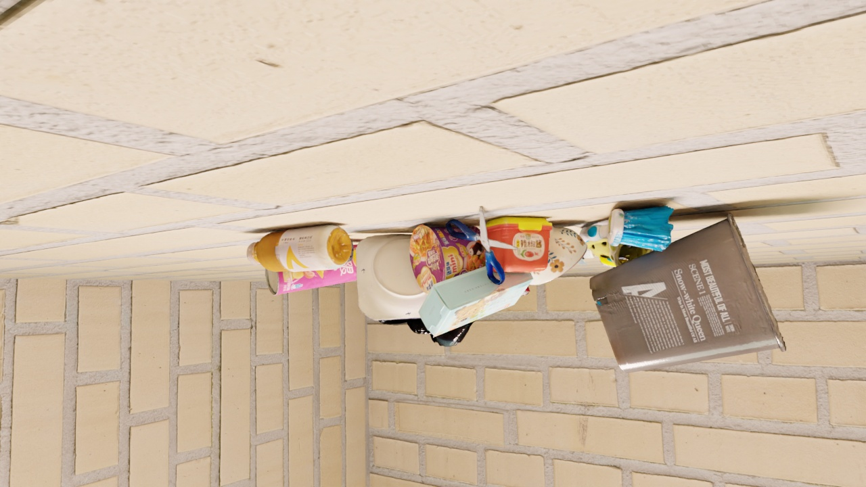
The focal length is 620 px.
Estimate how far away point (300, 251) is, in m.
0.937
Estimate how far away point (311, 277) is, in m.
1.111
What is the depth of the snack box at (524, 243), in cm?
92.9
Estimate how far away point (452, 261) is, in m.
0.930
